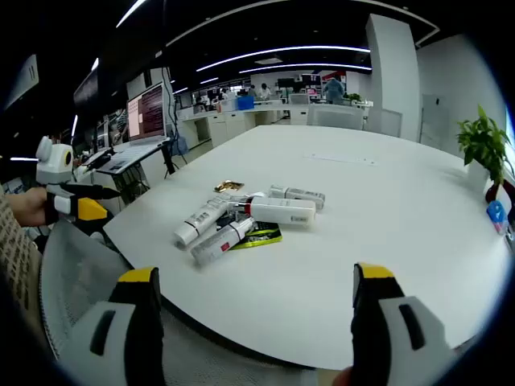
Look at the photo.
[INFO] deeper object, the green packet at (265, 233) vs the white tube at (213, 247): The green packet
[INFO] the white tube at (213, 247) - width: 3.3 cm
